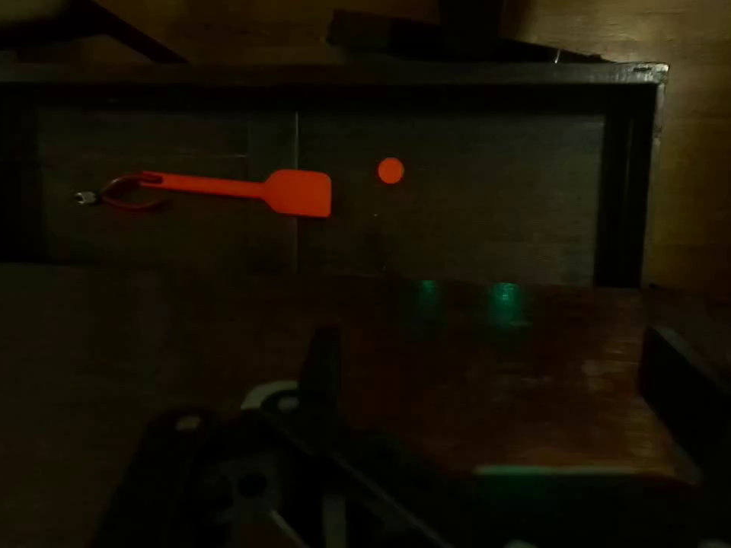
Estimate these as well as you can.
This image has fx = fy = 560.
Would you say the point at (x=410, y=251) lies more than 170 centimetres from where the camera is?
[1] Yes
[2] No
2
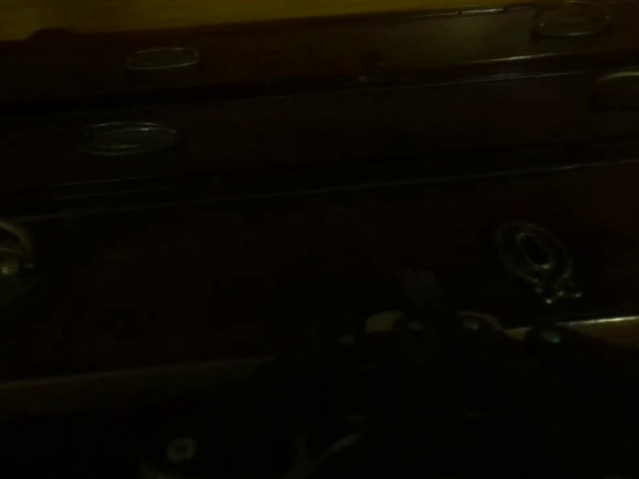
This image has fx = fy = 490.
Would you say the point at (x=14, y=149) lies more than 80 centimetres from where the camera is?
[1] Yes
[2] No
2
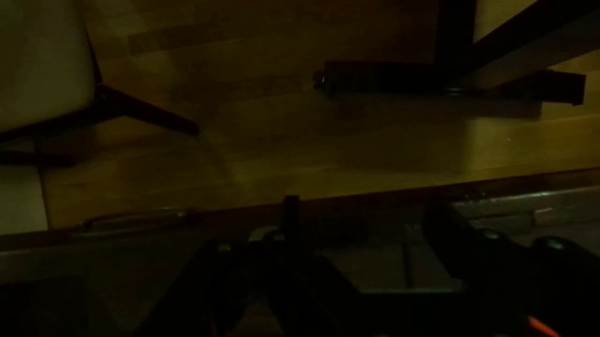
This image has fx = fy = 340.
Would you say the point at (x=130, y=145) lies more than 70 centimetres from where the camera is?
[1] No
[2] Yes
2
